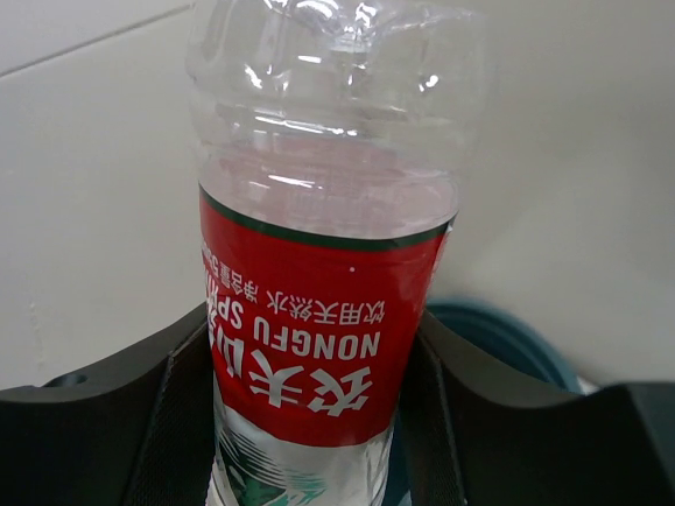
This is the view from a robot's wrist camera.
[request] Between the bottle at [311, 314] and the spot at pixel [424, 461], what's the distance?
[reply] 40 millimeters
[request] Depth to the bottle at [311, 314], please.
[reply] 85 millimeters
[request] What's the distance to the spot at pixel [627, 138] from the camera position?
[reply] 362 millimeters
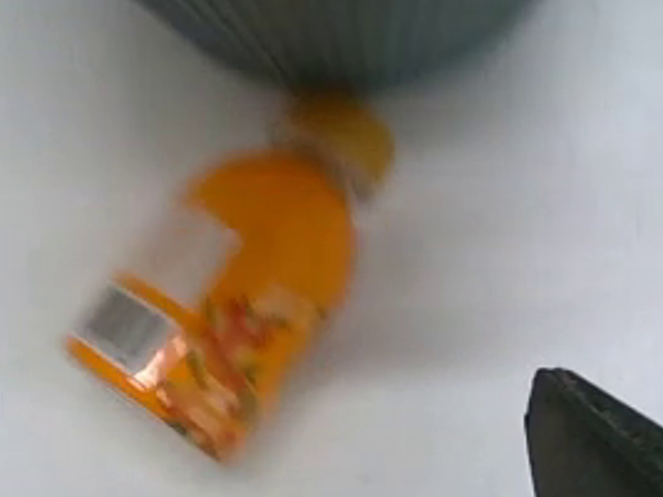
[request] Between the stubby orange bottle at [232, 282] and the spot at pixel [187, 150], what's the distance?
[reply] 85 millimeters
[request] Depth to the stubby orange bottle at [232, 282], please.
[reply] 276 millimeters
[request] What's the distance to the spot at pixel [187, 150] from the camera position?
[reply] 345 millimeters
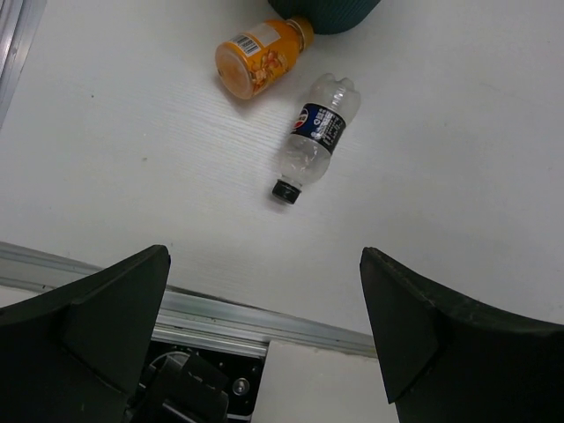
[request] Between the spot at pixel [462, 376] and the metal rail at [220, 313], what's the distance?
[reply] 374 millimeters
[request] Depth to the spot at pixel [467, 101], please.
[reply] 478 millimeters
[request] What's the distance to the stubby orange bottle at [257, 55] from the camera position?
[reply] 355 millimeters
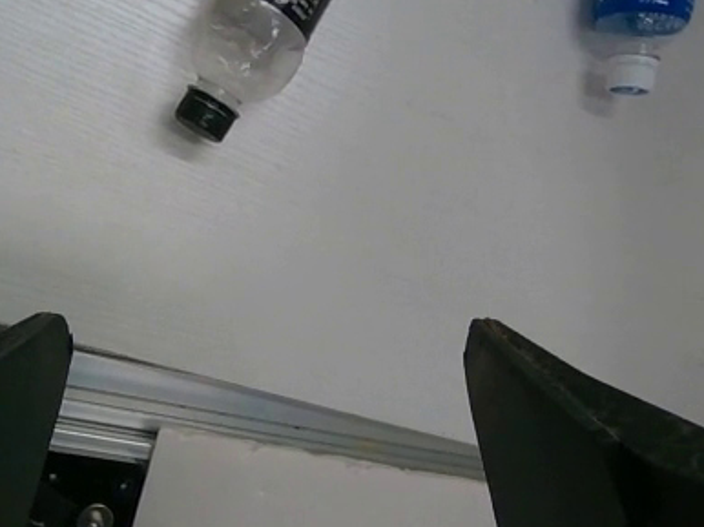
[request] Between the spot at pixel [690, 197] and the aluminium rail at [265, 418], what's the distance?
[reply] 368 millimeters
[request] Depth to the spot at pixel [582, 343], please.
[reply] 539 millimeters
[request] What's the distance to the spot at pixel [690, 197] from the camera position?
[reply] 570 millimeters
